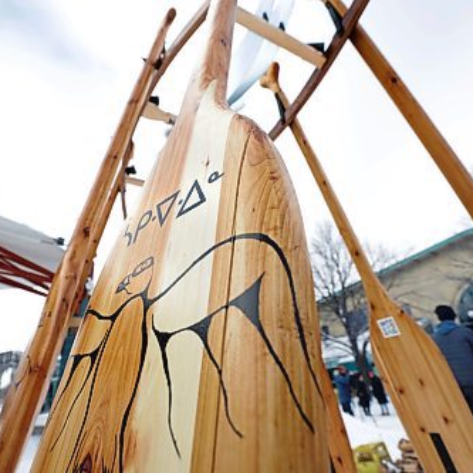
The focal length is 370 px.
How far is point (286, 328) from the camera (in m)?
0.858
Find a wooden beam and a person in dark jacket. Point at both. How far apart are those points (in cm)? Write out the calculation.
Wooden beam: pixel (279, 37), depth ≈ 230.1 cm
Person in dark jacket: pixel (470, 377), depth ≈ 320.4 cm
Gap across the image ≈ 313.4 cm
Depth gap = 320.4 - 230.1 = 90.3 cm
Distance = sqrt(gap across the image^2 + depth gap^2) = sqrt(313.4^2 + 90.3^2) = 326.1 cm
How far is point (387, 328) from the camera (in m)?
2.151
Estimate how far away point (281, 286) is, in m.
0.889
